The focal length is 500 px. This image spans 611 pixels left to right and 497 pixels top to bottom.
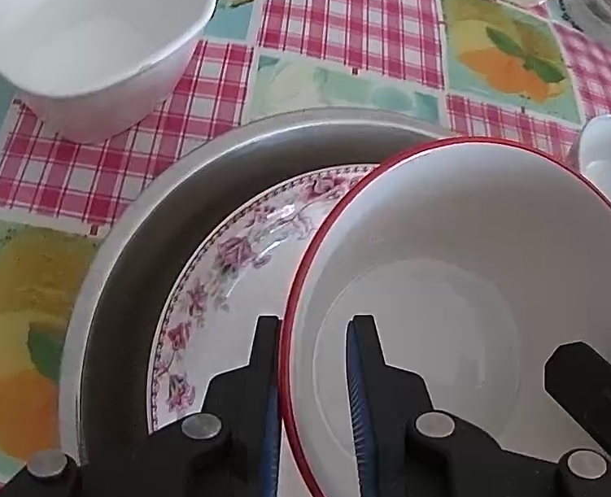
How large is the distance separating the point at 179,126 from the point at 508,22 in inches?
10.76

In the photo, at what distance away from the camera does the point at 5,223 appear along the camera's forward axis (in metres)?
0.21

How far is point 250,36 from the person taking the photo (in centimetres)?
28.0

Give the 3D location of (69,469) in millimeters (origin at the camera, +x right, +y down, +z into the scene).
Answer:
(-39, 37, 71)

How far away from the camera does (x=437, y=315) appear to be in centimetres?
16.3

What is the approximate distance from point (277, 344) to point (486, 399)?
9.3 centimetres

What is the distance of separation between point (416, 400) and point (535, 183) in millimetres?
81

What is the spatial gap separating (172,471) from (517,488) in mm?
55

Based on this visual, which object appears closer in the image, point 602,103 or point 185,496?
point 185,496

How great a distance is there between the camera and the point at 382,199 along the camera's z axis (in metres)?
0.13

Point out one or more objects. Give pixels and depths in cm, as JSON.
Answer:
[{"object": "floral plate", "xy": [224, 285], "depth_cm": 18.1}, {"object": "metal basin", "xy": [150, 245], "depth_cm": 16.3}, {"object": "red-rimmed bowl", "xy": [483, 312], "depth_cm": 16.5}, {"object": "empty square white bowl", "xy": [93, 26], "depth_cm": 25.2}]

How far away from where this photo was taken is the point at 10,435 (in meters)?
0.18

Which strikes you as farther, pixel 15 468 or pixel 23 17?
pixel 23 17

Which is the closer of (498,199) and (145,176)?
(498,199)

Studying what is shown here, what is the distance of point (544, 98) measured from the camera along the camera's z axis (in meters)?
0.32

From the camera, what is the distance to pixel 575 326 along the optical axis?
0.480 feet

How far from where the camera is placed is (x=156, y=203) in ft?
0.55

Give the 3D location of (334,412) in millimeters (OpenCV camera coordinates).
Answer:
(9, 52, 152)
